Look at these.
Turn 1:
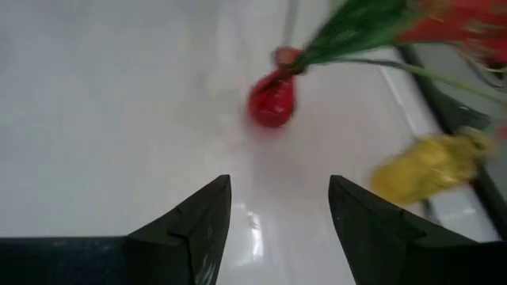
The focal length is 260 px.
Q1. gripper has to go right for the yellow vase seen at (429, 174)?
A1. Yes.

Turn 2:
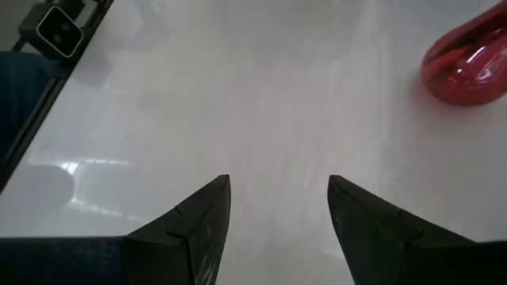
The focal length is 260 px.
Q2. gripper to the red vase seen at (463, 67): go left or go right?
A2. Right.

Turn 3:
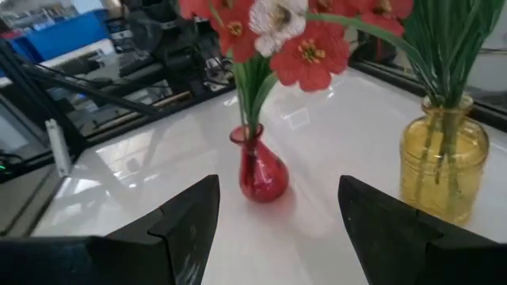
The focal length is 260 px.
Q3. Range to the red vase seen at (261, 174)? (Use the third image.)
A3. Approx. 32.5 cm.

